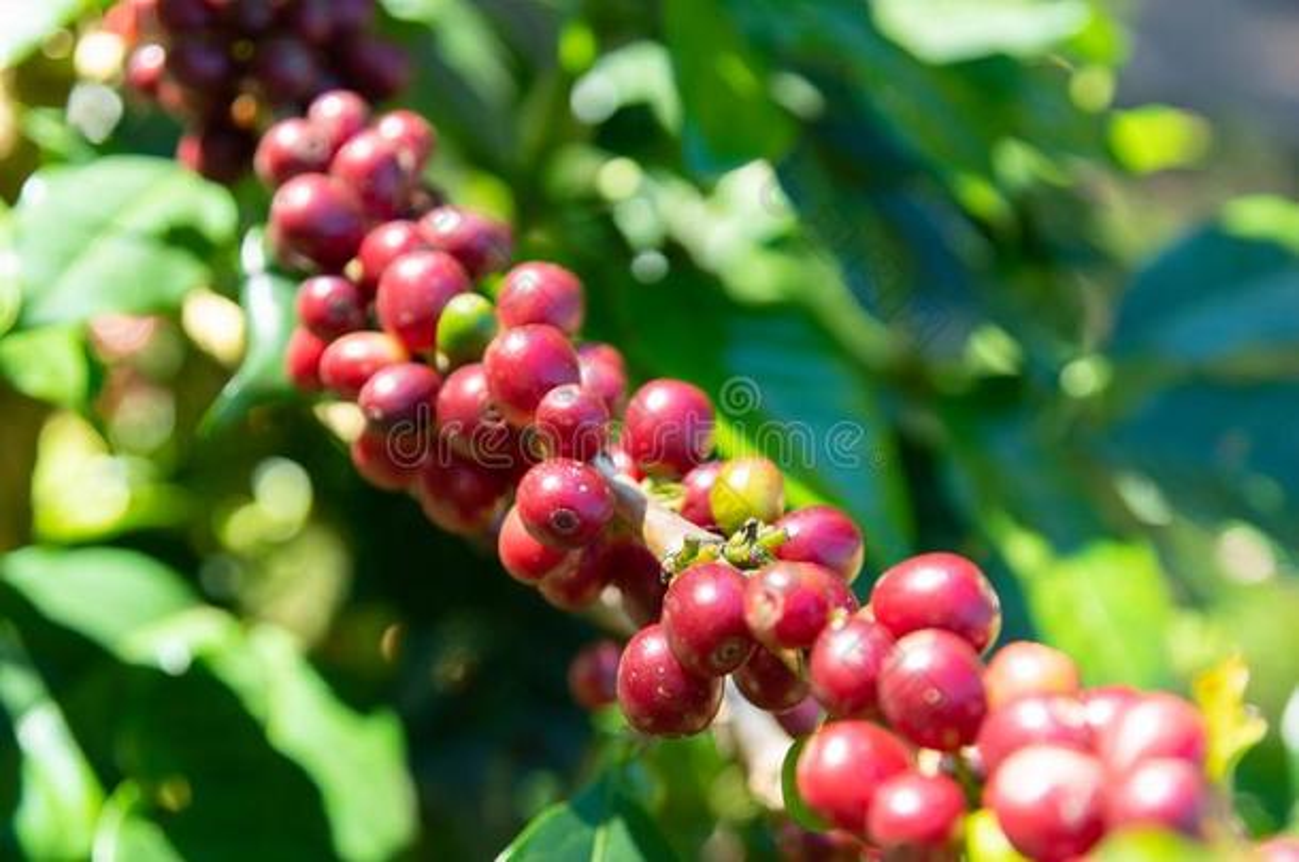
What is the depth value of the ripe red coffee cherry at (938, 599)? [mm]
340 mm
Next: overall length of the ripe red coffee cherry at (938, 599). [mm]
16 mm
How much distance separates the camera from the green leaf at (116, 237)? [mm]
455 mm
